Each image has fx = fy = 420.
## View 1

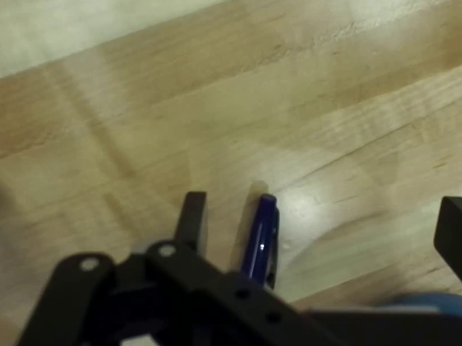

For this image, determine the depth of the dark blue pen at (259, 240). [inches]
6.8

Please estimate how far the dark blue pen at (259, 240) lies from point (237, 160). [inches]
1.3

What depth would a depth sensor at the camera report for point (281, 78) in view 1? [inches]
6.4

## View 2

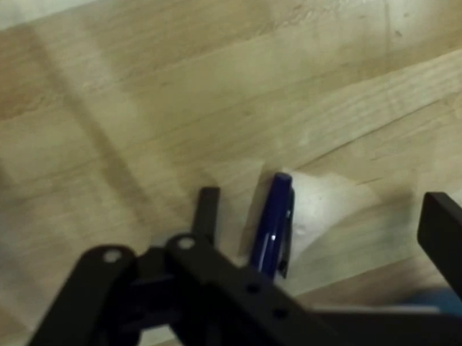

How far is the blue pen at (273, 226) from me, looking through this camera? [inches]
6.2

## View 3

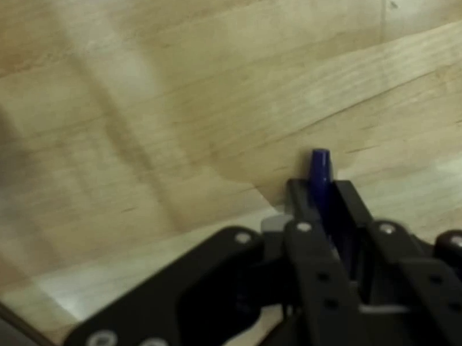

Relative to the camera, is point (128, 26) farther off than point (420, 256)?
Yes.

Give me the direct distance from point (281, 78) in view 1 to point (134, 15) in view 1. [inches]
2.3

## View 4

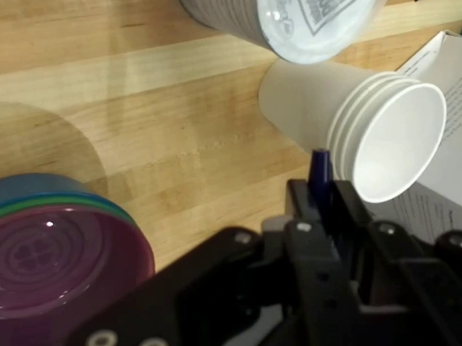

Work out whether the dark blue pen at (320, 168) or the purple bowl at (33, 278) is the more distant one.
purple bowl

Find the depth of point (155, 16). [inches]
9.8

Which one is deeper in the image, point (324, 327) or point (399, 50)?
point (399, 50)

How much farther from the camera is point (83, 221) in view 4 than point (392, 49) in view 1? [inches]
4.1

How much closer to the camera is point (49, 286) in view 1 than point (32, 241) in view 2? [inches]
2.6

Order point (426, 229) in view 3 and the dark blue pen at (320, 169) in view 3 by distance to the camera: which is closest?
dark blue pen at (320, 169) in view 3

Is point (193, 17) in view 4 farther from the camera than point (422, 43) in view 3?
Yes.

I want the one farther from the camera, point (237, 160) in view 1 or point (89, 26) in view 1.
point (237, 160) in view 1

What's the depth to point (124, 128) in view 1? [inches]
6.4

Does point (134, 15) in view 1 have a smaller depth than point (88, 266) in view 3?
Yes.

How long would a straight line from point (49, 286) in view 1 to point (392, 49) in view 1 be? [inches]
5.7

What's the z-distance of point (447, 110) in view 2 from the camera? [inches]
6.3

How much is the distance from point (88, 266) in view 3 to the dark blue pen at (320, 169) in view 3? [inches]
4.2

